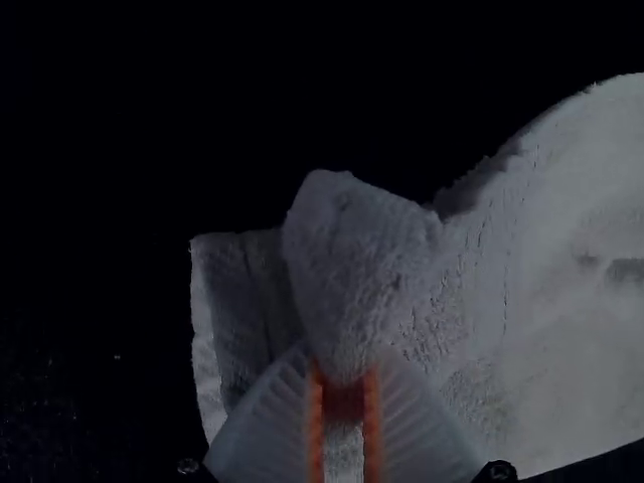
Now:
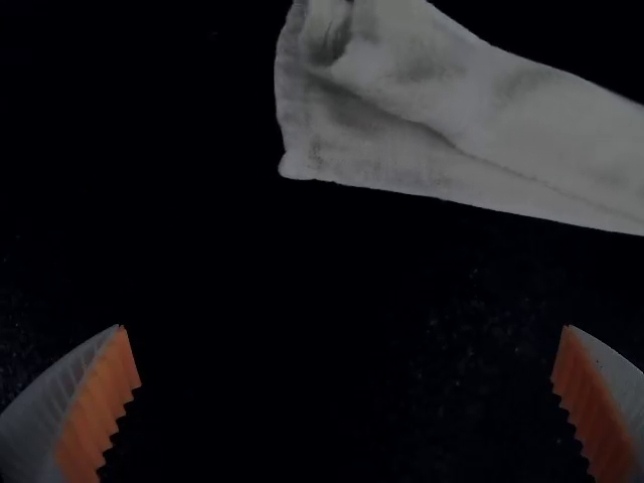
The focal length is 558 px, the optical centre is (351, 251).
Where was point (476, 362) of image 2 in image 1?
out of view
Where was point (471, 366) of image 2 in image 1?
out of view
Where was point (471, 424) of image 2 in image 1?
out of view
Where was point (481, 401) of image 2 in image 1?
out of view
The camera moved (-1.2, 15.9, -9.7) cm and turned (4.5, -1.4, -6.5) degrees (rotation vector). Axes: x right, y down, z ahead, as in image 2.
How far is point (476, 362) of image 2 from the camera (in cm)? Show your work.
Match in image 1: out of view, so can't triangulate
Depth by eye: about 31.3 cm
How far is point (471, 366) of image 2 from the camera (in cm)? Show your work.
Match in image 1: out of view, so can't triangulate
Depth by eye: about 31.2 cm
